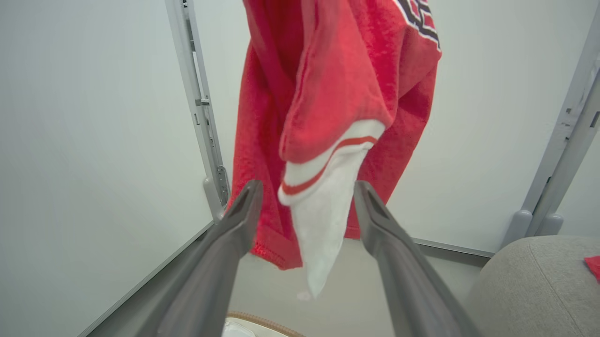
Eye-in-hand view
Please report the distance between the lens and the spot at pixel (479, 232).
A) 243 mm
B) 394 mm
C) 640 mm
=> C
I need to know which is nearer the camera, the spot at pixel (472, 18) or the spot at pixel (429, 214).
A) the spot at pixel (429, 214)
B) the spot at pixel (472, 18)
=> B
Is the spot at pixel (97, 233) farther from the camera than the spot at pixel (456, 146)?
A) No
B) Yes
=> A
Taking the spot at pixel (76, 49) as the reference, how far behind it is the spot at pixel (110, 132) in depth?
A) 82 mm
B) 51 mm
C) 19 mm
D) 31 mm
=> A
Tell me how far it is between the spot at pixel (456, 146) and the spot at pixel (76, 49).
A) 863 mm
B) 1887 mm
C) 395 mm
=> A
